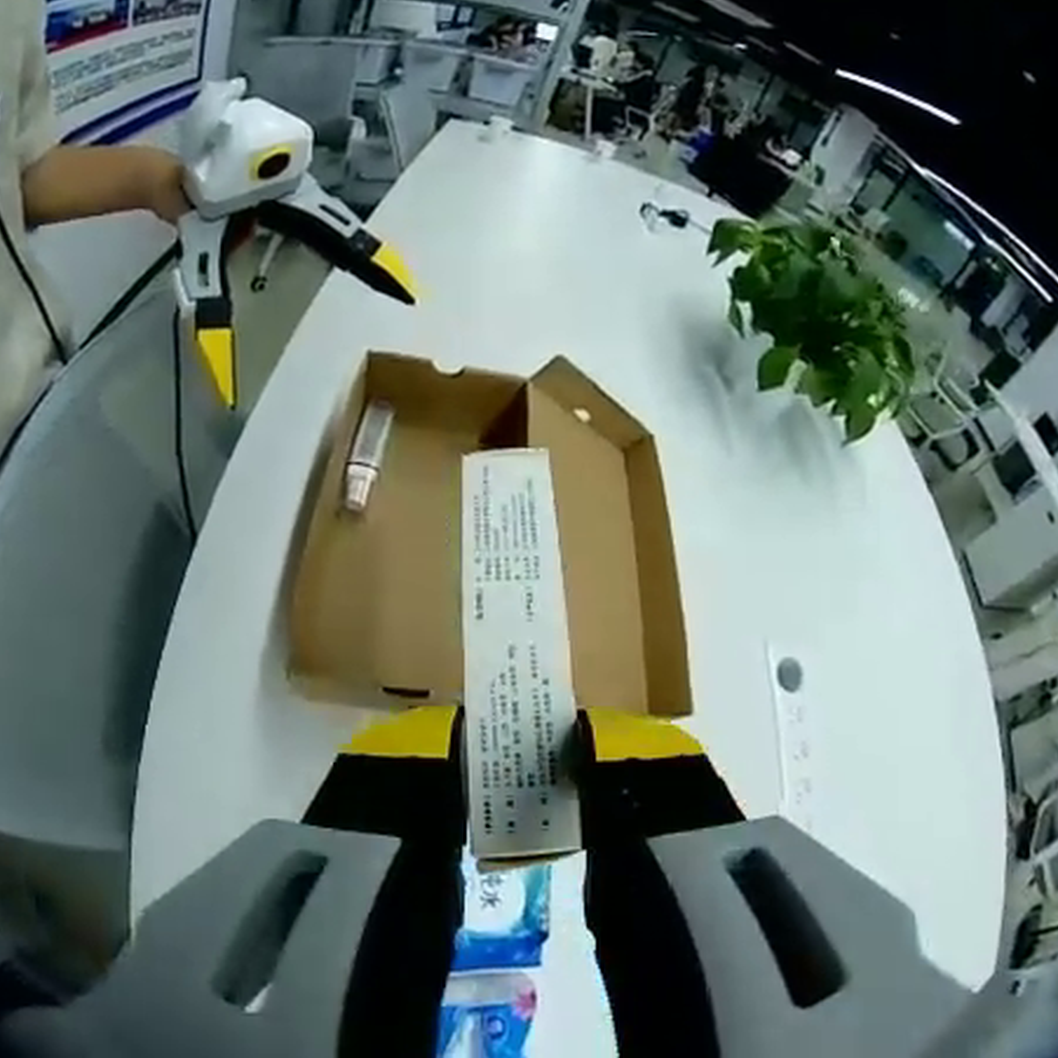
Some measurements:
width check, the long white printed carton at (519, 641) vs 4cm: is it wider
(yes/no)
no

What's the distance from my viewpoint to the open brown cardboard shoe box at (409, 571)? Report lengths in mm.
409mm

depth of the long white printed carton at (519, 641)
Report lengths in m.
0.122m

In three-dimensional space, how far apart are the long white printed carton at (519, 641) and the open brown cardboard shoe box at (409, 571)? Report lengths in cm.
30.4cm

